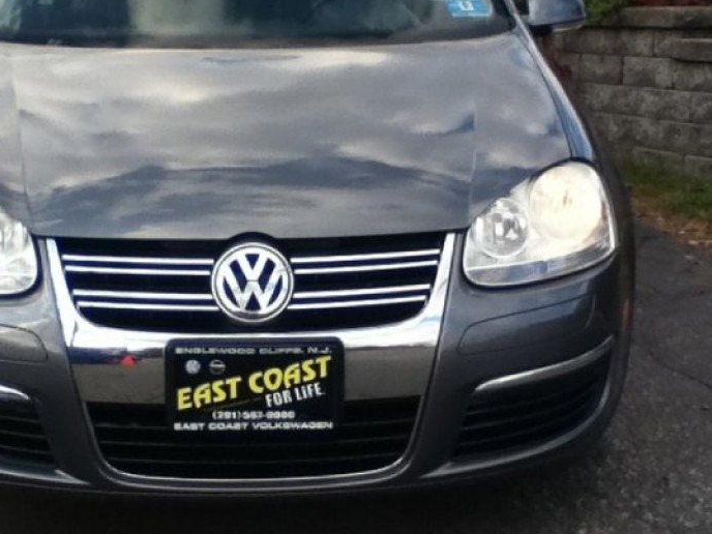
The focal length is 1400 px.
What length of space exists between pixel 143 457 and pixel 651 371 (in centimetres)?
201

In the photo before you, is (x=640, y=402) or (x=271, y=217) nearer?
(x=271, y=217)

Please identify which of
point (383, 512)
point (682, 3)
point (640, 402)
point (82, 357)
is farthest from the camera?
point (682, 3)

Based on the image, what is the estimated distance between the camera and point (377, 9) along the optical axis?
4.18m

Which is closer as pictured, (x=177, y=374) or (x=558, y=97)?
(x=177, y=374)

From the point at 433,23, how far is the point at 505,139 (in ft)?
3.06

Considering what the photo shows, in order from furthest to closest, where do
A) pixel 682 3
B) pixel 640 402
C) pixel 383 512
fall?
1. pixel 682 3
2. pixel 640 402
3. pixel 383 512

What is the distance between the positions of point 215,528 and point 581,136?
1299 mm

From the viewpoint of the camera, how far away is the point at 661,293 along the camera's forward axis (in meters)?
5.28

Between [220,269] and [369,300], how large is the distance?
319mm

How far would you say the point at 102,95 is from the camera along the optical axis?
11.4 feet

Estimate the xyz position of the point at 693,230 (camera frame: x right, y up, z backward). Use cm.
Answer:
(146, 16, -614)

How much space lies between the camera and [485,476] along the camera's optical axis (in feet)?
10.2

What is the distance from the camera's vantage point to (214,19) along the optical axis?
4095 mm

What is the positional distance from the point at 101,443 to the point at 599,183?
1.31 meters

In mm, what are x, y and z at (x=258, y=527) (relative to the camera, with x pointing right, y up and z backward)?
(-235, -623, -3372)

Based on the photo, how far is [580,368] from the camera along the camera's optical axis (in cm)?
315

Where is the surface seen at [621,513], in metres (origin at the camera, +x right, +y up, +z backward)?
(0.65, -0.60, -3.48)

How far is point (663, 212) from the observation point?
6395 mm

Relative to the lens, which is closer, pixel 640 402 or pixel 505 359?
pixel 505 359

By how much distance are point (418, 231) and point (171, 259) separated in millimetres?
529

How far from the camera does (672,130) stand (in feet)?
22.2

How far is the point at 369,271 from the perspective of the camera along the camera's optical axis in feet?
9.74
